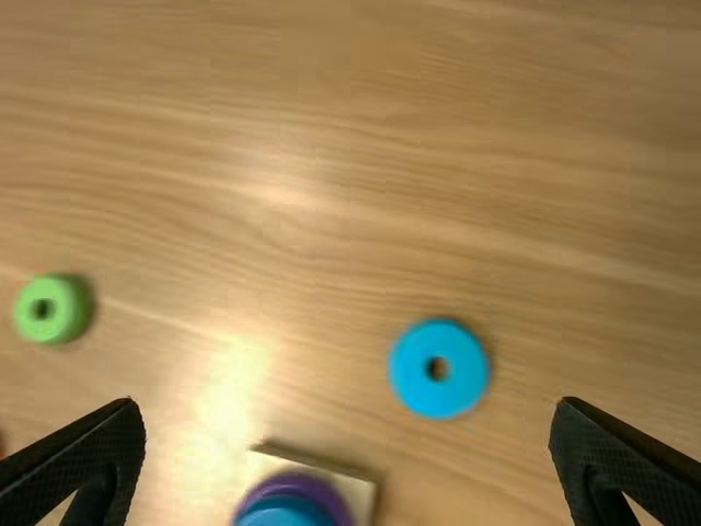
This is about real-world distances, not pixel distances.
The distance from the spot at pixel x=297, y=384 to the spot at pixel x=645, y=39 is 34 centimetres.
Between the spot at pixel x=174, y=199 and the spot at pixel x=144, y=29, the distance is 16 centimetres.
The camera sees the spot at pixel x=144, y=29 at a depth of 36 centimetres.
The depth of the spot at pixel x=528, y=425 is 27 centimetres.
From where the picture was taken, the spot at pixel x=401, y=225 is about 30 centimetres away.
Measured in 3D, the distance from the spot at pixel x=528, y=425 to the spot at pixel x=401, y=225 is 16 centimetres.
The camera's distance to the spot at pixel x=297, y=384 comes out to 29 centimetres.
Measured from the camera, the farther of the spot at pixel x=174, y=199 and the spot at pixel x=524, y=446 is the spot at pixel x=174, y=199.
